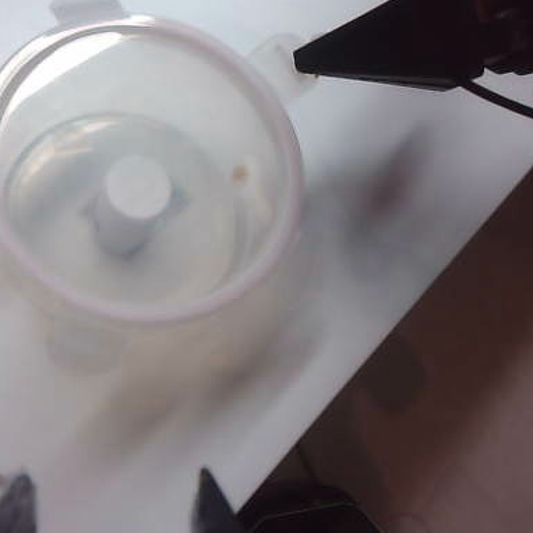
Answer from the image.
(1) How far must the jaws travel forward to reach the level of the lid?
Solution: 22.3 centimetres.
